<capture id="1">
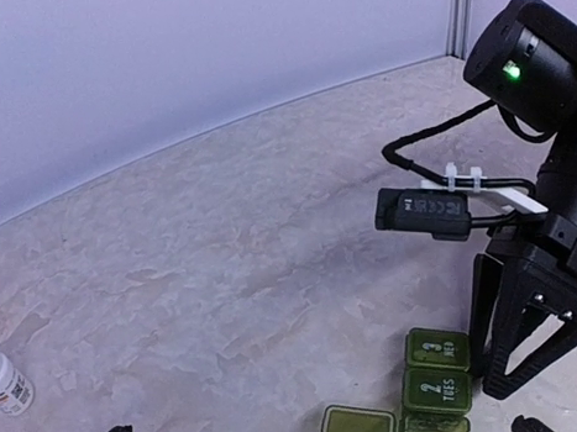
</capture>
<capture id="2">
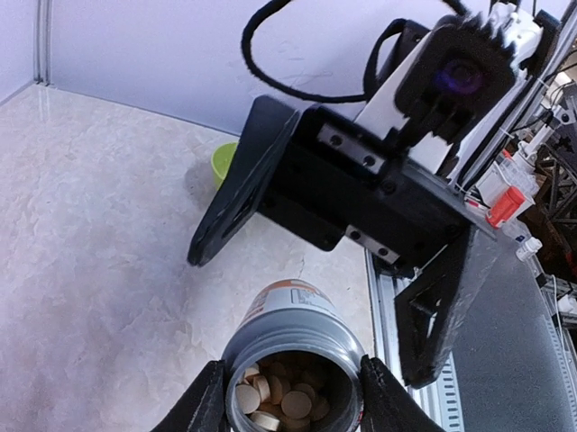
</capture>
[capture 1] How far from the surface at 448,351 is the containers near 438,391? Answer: Best guess: 30 mm.
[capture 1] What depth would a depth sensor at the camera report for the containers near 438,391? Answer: It's roughly 225 mm from the lens.
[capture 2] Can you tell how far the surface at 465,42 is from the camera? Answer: 86 mm.
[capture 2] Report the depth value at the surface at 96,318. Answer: Roughly 266 mm.
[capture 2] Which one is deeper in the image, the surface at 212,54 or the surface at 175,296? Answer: That's the surface at 212,54.
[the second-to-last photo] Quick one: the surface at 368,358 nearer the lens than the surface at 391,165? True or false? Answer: True
